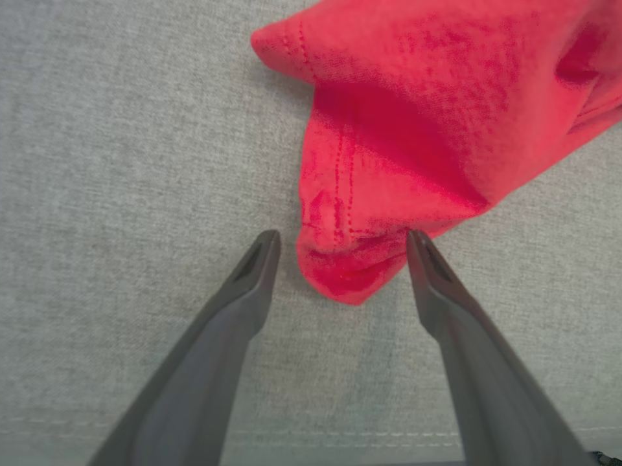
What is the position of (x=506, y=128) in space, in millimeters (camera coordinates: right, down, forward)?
(56, -30, 86)

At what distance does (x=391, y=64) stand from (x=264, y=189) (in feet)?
0.184

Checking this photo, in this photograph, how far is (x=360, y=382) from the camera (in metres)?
0.114

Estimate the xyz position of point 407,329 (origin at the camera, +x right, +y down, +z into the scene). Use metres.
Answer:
(0.036, 0.036, 0.116)

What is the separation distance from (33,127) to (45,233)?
0.110 feet

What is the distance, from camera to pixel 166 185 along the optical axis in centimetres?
10.5

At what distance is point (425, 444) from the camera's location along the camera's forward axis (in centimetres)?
11.8

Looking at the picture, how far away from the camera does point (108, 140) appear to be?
10.3 centimetres

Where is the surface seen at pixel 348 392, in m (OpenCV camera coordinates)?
(0.013, 0.057, 0.113)

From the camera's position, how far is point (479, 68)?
8.1cm

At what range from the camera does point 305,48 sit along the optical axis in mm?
92

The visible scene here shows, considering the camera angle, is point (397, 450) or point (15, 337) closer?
point (15, 337)

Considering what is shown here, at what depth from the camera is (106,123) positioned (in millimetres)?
104

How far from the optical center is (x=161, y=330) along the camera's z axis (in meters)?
0.103

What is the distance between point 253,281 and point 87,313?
0.188 feet

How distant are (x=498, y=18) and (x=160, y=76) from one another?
0.105 m

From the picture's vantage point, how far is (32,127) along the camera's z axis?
0.100m

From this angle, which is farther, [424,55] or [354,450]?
[354,450]

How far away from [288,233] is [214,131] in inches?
1.69

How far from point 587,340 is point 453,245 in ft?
0.260
